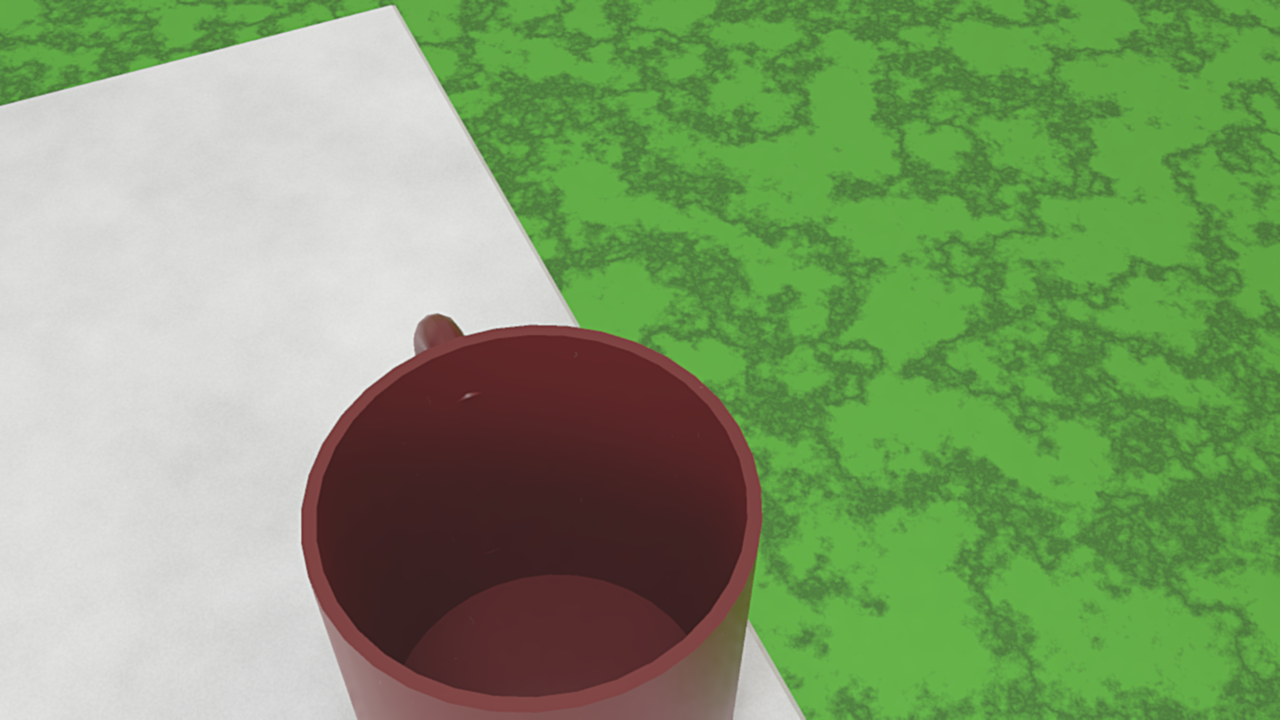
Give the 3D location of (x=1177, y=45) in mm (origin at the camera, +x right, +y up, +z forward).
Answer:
(667, 390, 1687)

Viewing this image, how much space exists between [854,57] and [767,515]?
0.681m

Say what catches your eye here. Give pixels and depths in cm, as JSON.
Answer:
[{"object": "mug", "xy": [534, 533], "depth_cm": 36.1}]

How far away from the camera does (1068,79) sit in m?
1.642

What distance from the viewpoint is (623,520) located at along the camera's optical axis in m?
0.349

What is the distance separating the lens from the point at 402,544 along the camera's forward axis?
0.330 metres

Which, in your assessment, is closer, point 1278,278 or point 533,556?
point 533,556

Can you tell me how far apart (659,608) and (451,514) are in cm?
6.8

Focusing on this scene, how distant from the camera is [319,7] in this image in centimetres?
171.6

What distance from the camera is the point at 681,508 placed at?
1.071ft

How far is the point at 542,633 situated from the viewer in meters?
0.367

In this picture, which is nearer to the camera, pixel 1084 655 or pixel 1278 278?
pixel 1084 655

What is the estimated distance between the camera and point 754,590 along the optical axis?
46.89 inches

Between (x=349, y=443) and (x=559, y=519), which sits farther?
(x=559, y=519)

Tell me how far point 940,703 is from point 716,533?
87.9cm

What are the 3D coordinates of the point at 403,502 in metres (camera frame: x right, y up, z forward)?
(-0.056, -0.034, 0.320)

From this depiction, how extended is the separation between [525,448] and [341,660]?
0.260ft

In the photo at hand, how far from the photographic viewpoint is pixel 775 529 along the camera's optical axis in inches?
48.48
